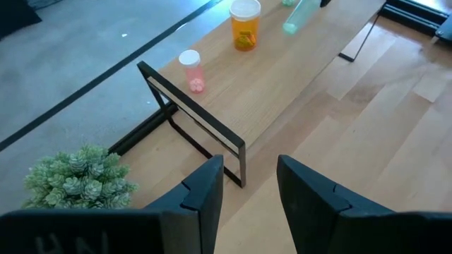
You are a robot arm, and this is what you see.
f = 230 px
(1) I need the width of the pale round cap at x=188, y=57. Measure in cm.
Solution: Something like 2.7 centimetres.
